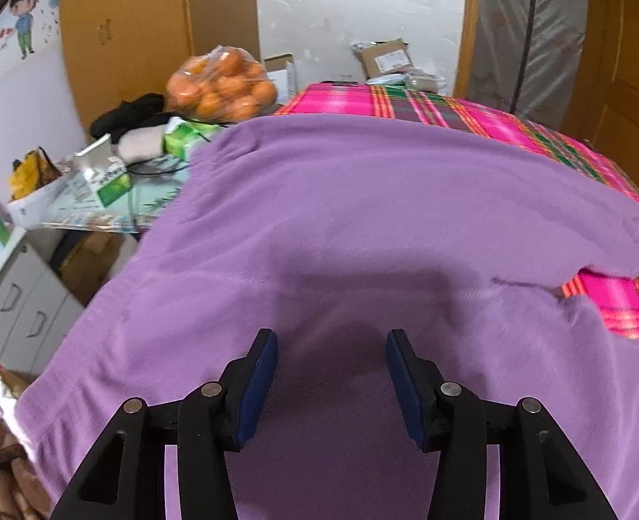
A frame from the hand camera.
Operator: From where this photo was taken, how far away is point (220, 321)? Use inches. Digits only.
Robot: 5.3
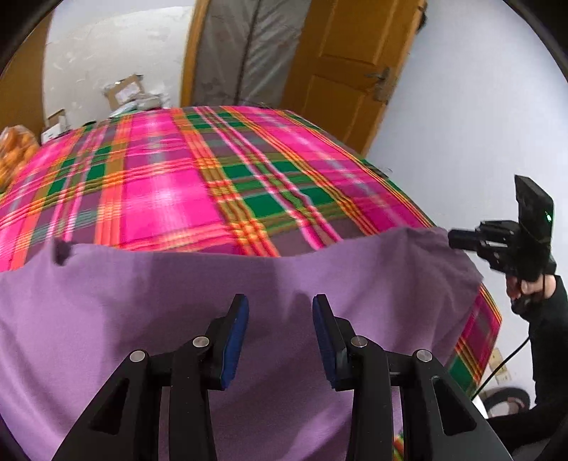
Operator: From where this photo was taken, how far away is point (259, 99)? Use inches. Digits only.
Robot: 58.5
